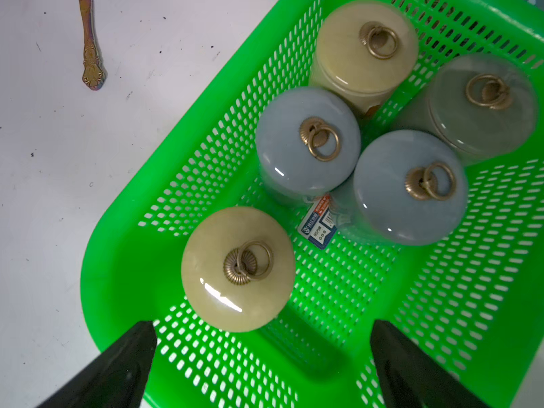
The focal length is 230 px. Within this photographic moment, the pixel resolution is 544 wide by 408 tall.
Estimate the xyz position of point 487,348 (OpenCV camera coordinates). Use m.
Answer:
(0.138, 0.087, 0.154)

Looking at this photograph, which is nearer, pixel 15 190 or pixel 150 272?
pixel 150 272

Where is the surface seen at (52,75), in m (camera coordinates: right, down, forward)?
(-0.277, -0.151, 0.273)

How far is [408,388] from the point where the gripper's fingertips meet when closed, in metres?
0.05

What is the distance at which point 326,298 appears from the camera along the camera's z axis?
23.9cm

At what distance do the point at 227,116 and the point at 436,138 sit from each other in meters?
0.16

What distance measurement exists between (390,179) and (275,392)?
184 mm

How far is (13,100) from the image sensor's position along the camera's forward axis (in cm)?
26.6

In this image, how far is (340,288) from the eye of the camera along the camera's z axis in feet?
0.79

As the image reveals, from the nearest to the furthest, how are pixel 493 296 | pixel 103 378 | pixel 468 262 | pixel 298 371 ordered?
pixel 103 378
pixel 493 296
pixel 468 262
pixel 298 371

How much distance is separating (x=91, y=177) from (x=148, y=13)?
0.21 metres

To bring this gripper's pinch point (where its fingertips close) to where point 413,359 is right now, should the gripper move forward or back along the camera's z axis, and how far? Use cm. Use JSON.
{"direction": "back", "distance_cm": 2.1}

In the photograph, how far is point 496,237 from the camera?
0.19 meters

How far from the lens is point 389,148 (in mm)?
169

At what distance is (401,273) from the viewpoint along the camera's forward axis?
24.0 cm

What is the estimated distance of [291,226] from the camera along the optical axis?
250 millimetres

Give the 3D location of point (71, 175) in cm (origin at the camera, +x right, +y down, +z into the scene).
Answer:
(-23.3, -3.1, 25.4)

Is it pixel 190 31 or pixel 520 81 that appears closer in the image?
pixel 520 81

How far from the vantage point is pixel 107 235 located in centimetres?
15.0

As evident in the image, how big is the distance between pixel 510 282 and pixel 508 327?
30mm

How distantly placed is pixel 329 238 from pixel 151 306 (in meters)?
0.18

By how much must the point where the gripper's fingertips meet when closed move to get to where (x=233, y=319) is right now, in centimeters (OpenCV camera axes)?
(-2.1, 2.0, 5.2)

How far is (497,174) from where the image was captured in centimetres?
23.0

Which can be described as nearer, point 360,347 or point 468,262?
point 468,262

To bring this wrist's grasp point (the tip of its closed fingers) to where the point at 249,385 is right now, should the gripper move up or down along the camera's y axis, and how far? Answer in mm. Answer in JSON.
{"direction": "down", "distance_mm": 83}

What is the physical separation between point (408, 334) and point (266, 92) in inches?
9.16

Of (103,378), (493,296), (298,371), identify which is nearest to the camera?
(103,378)
